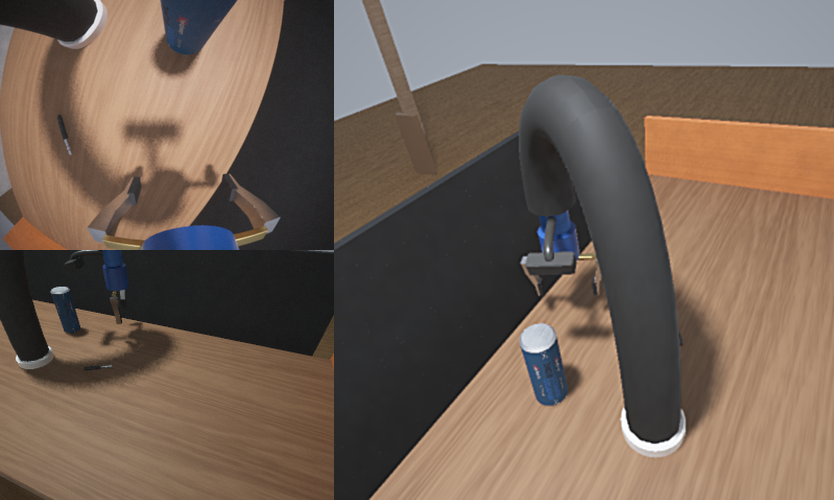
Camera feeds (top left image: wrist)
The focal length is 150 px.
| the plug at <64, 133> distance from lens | 0.200 m |
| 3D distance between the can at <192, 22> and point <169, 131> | 0.144 m |
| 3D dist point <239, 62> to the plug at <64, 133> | 0.291 m |
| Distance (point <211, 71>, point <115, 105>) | 0.139 m |
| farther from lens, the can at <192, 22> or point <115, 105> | point <115, 105> |
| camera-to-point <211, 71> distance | 0.179 m |
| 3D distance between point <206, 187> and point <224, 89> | 0.158 m |
